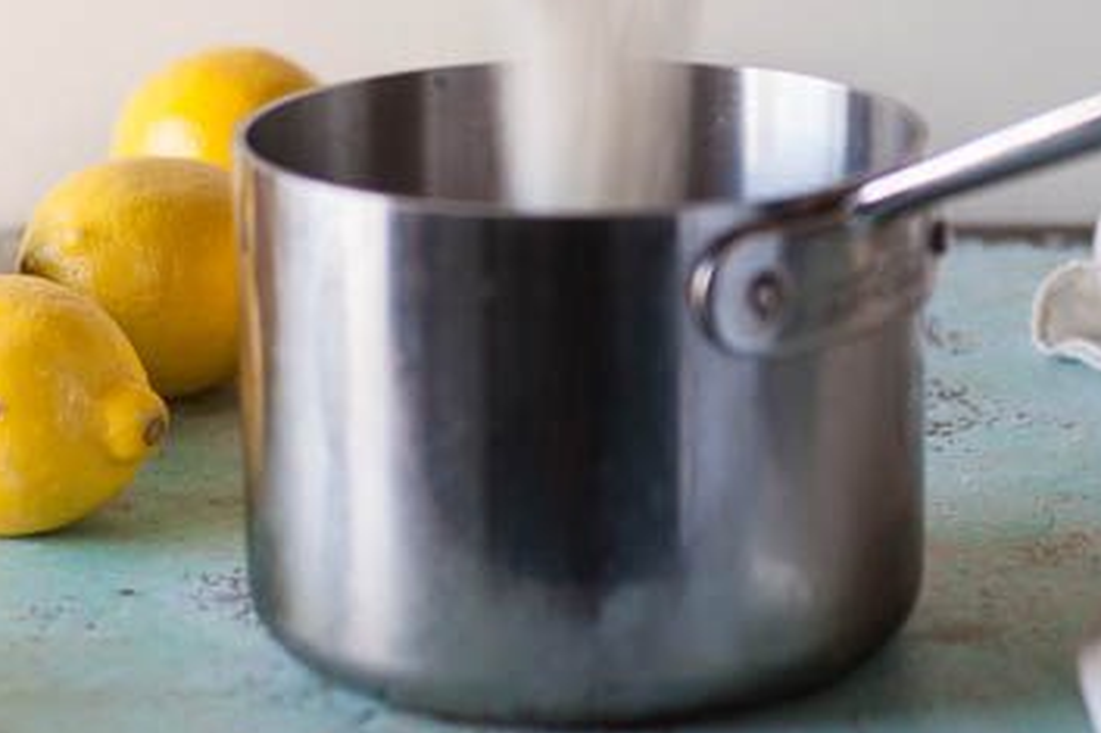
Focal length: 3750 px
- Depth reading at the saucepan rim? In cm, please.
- 85.0 cm.
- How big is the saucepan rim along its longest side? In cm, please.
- 16.4 cm.
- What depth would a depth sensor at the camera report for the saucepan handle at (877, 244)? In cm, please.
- 88.3 cm.
